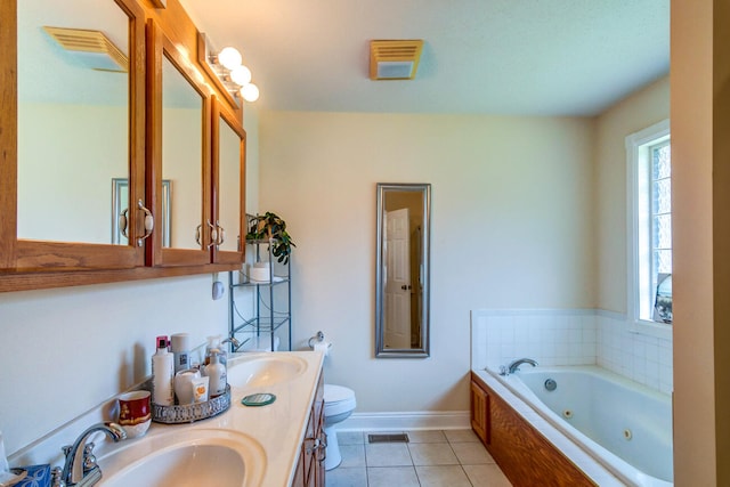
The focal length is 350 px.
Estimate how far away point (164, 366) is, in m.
1.106
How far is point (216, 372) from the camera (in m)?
1.246
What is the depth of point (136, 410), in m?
1.006
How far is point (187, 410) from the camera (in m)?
1.094
